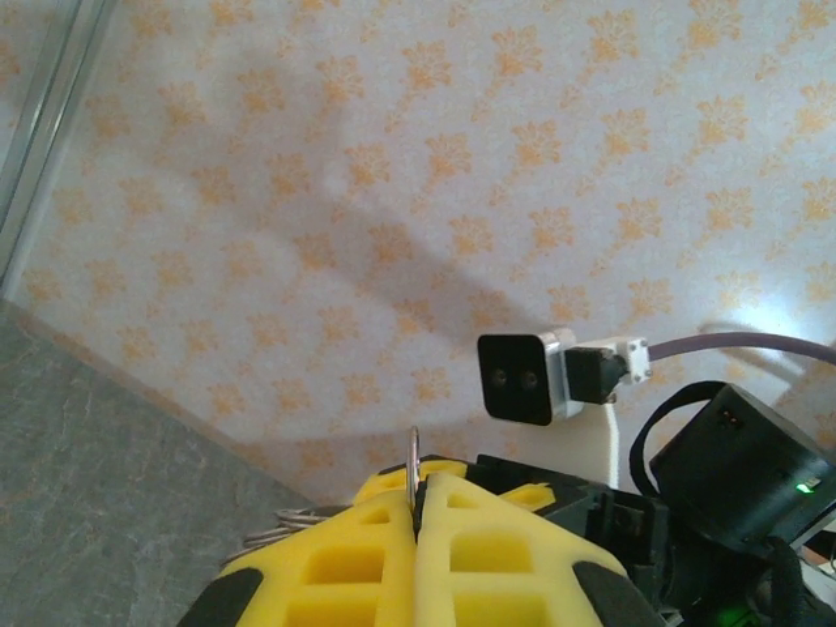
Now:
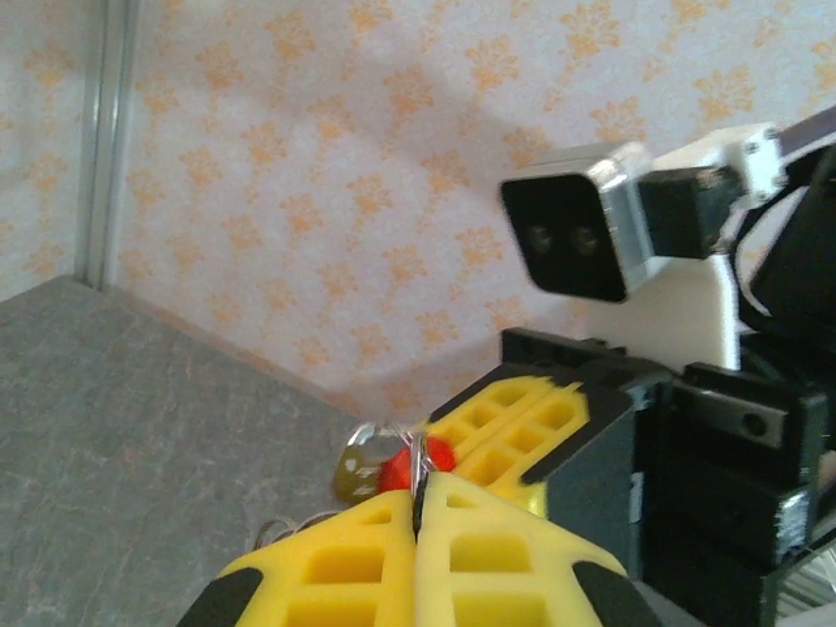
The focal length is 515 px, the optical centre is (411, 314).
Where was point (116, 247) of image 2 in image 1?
[24, 262]
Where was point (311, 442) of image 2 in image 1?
[216, 496]
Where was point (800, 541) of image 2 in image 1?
moved
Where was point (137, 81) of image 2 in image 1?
[88, 100]
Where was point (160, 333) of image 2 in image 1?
[60, 362]
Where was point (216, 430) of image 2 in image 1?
[112, 476]
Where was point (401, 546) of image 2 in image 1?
on the gripper
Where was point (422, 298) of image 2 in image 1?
[351, 359]
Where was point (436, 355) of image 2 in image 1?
[356, 417]
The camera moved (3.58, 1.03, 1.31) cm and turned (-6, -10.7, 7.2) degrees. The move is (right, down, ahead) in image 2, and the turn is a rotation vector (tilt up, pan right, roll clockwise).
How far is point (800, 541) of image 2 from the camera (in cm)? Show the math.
Same point in image 1: it moved, so can't triangulate
Depth ≈ 13.1 cm
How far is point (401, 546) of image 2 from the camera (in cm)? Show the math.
Same point in image 1: it moves with the camera, so can't triangulate
Depth ≈ 6.9 cm
